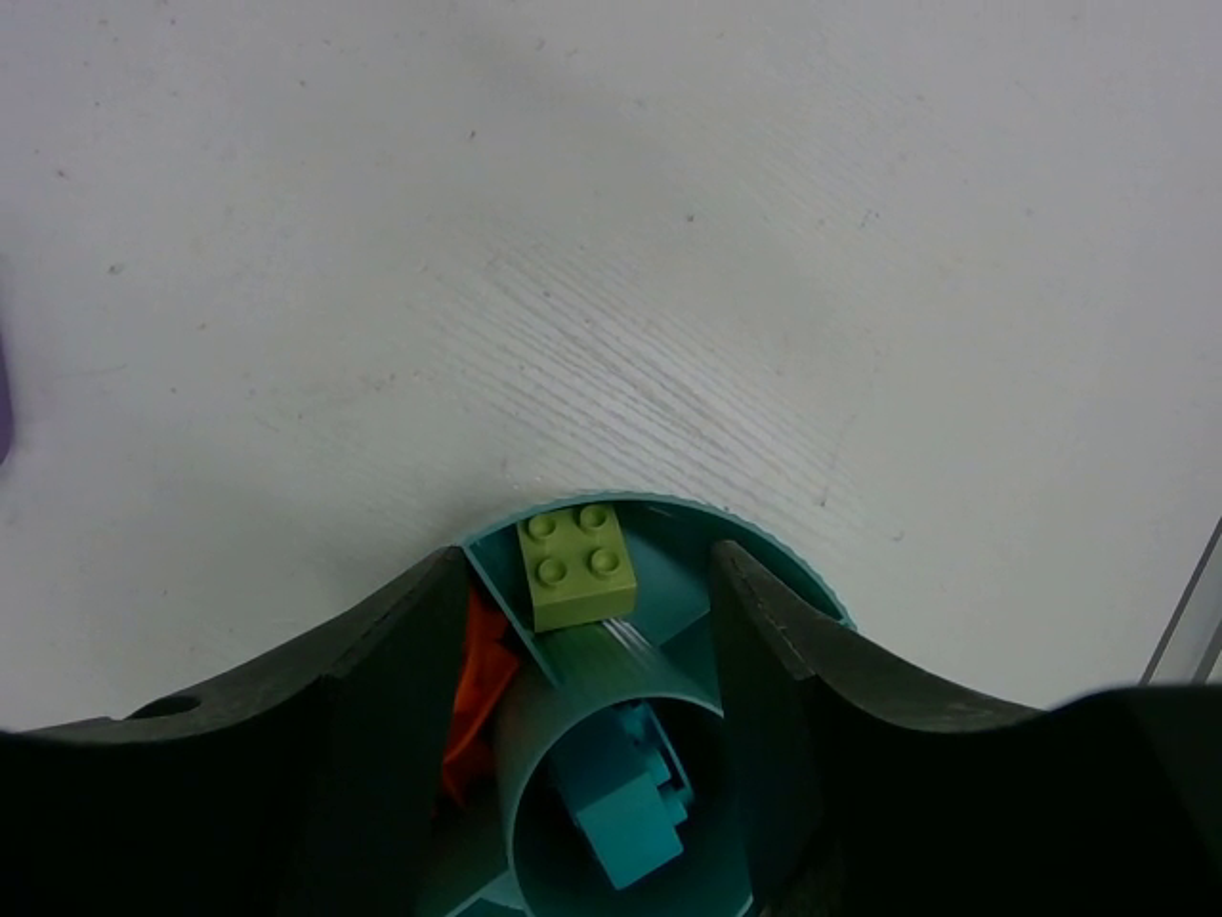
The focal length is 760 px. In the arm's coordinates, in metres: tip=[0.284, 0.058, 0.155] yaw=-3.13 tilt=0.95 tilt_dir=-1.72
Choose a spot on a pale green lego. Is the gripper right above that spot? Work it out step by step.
Pale green lego: pixel (575, 553)
Spot straight below the gripper: (540, 543)
Gap right in the picture: about 0.011 m
Gap up in the picture: about -0.003 m
Picture right, in the arm's axes = (cos(yaw), sin(yaw)) = (cos(-3.13), sin(-3.13)) = (-1.000, -0.012)
Picture up, in the arm's axes = (-sin(yaw), cos(yaw)) = (0.012, -1.000)
Move = gap right * picture right + gap up * picture up = 0.011 * (-1.000, -0.012) + (-0.003) * (0.012, -1.000) = (-0.011, 0.003) m
New position = tip + move = (0.284, 0.058) + (-0.011, 0.003) = (0.273, 0.061) m
Distance to move = sqrt((-0.011)^2 + 0.003^2) = 0.011 m
Lined up (within 0.02 m)? 0.011 < 0.02, so yes
